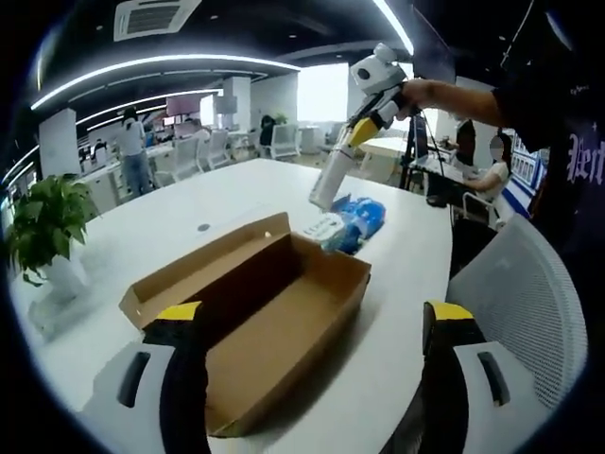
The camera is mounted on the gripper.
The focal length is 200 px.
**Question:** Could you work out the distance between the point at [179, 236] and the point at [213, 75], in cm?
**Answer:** 666.4 cm

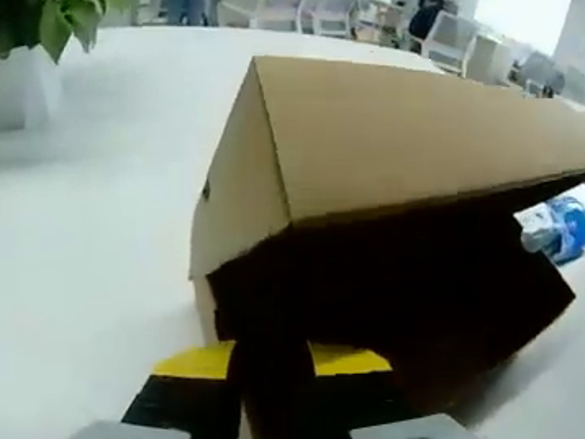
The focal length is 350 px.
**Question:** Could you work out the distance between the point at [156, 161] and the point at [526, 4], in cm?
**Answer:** 579.3 cm

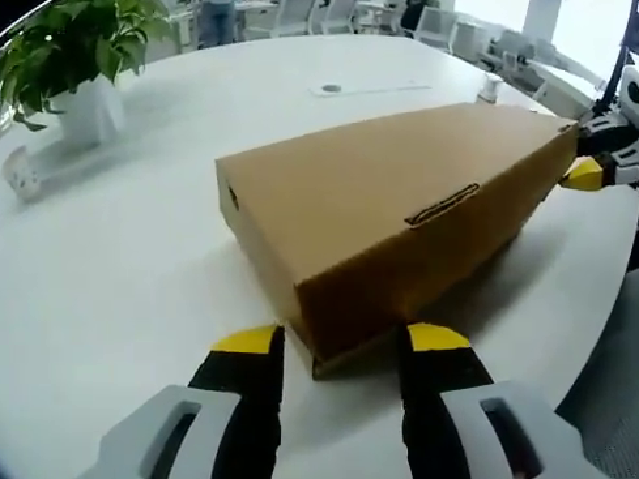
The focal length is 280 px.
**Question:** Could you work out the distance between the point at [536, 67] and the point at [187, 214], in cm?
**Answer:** 254.4 cm

